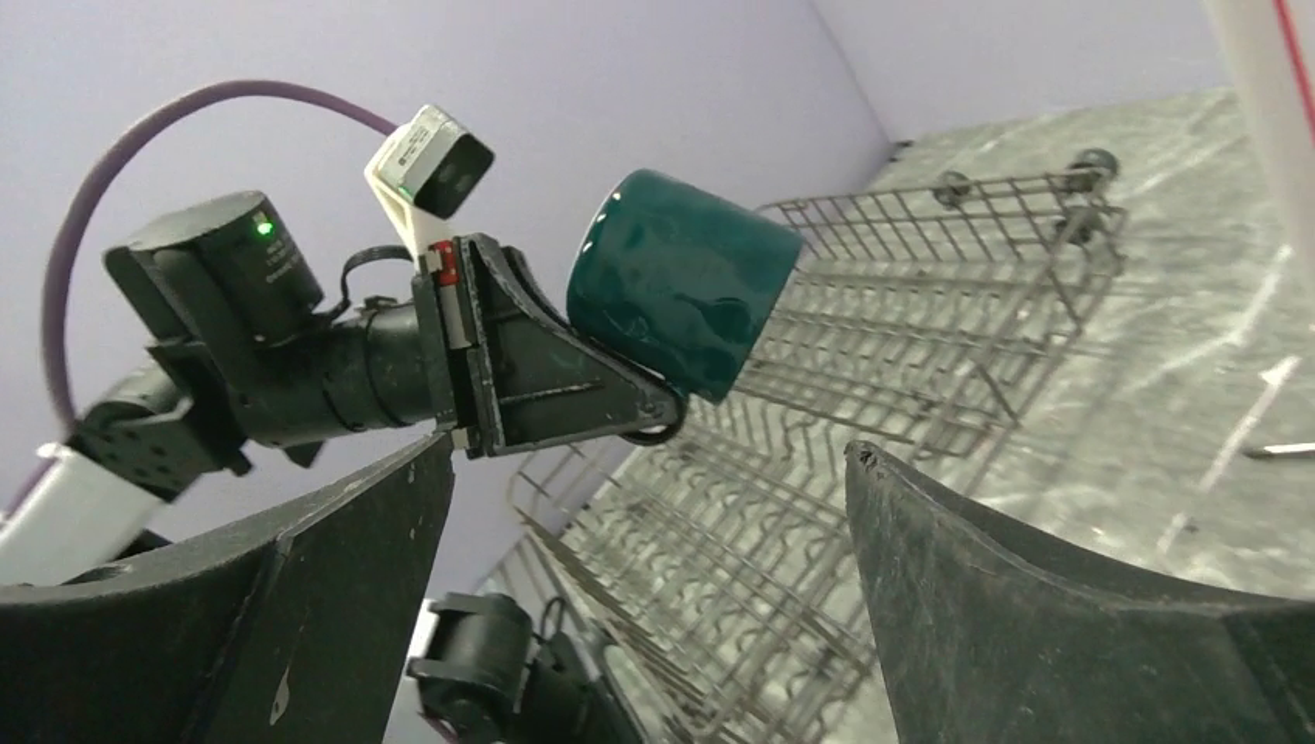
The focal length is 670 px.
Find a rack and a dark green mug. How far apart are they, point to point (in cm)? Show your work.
Rack: at (900, 372), depth: about 58.0 cm
Dark green mug: at (675, 303), depth: about 28.0 cm
Offset in the image plane: about 19.9 cm
Depth offset = 58.0 - 28.0 = 30.0 cm
Total distance = sqrt(offset in the image plane^2 + depth offset^2) = sqrt(19.9^2 + 30.0^2) = 36.0 cm
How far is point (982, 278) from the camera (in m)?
0.591
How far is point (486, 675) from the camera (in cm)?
45.7
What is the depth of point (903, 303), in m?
0.644
